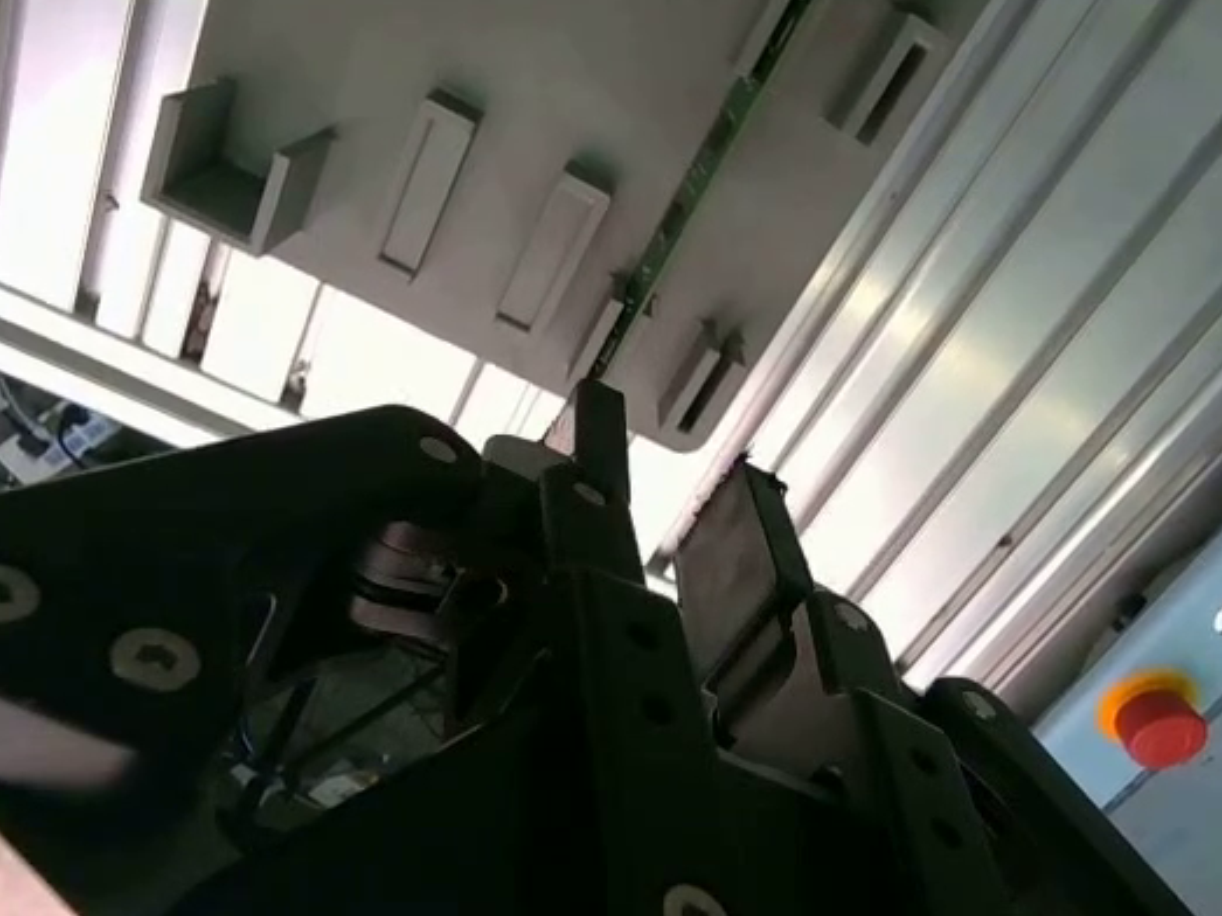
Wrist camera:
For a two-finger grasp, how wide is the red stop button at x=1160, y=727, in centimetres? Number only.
2.8
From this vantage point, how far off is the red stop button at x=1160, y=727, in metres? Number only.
0.341
